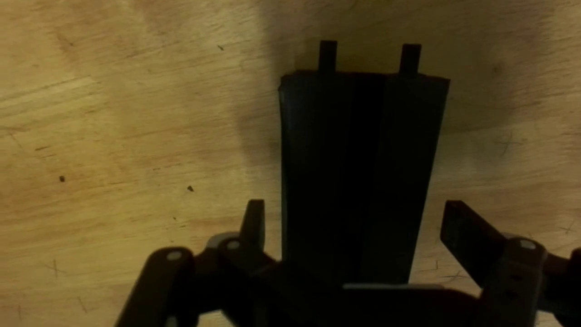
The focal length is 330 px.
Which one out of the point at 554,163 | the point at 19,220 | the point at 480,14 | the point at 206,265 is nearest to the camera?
the point at 206,265

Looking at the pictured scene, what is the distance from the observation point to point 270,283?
0.088 meters

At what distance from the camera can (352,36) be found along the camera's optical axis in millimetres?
184

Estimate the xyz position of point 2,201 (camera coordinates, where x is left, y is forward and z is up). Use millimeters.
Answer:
(214, 246, -27)

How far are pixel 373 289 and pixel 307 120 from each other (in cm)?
8.5

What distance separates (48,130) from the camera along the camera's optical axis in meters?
0.222

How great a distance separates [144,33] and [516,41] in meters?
0.206

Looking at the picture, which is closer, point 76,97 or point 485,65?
point 485,65

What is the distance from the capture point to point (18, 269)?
26.9 cm

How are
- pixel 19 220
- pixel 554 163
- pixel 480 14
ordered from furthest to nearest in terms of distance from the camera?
pixel 19 220
pixel 554 163
pixel 480 14

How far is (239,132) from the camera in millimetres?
210

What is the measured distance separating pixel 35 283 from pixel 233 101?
0.232 metres

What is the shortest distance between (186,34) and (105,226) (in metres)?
0.153

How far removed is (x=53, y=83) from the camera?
0.210 m

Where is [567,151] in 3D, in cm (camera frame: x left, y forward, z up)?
(-16.1, 19.5, 0.9)

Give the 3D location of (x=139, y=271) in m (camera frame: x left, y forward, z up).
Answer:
(0.118, 0.258, -0.082)

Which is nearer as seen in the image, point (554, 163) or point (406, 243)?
point (406, 243)

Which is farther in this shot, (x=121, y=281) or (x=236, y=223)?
(x=121, y=281)

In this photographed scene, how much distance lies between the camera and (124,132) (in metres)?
0.218

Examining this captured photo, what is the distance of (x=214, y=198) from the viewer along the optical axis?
0.751 ft

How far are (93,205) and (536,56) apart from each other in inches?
11.60

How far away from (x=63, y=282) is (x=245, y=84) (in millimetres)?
223

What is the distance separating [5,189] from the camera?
242 mm
